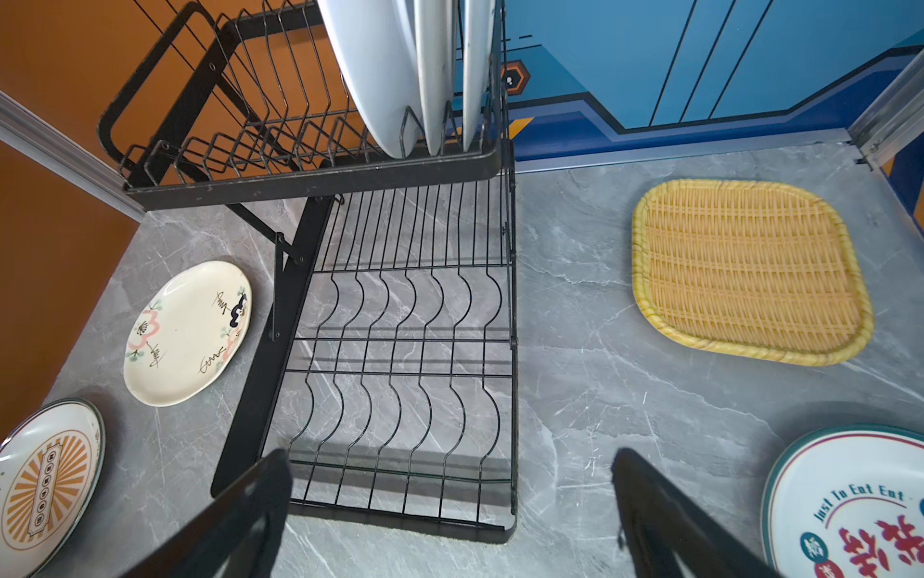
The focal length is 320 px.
To land the fingertips on the white printed plate at 826,514, translate the gripper 12 in right, 7 in down and 4 in forward.
Right now, the black dish rack at 380,388 is 12 in from the gripper tips.
With respect to the gripper tips, the lateral displacement of the yellow woven tray at 749,278 is 13 in right.
Ignoring sideways offset, the yellow woven tray at 749,278 is ahead of the fingertips along the approach axis by 10 in.
